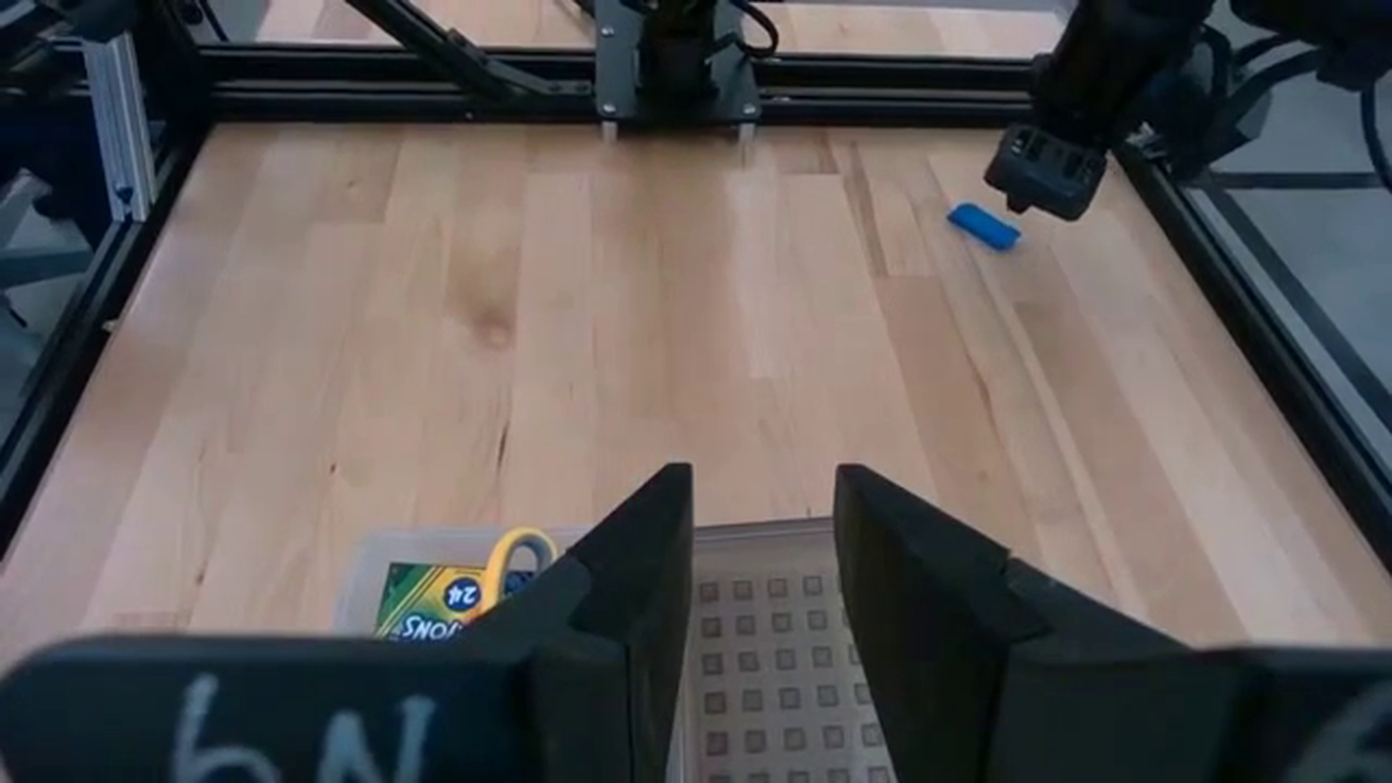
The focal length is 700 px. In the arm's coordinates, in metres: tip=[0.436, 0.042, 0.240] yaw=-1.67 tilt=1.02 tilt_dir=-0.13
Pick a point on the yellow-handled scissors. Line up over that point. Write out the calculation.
Yellow-handled scissors: pixel (529, 540)
Where the gripper would land: (689, 777)
Error right in the image ≈ -0.076 m
Error up in the image ≈ 0.092 m
Image right, in the arm's axes = (cos(yaw), sin(yaw)) = (cos(-1.67), sin(-1.67)) = (-0.099, -0.995)
Image up, in the arm's axes = (-sin(yaw), cos(yaw)) = (0.995, -0.099)
Move = error right × image right + error up × image up = -0.076 × (-0.099, -0.995) + 0.092 × (0.995, -0.099) = (0.099, 0.067) m
Goal = tip + move = (0.436, 0.042) + (0.099, 0.067) = (0.535, 0.109) m
Distance to move = √(0.099² + 0.067²) = 0.120 m
Lined up before the move (within 0.02 m)? 0.120 ≥ 0.02, so no
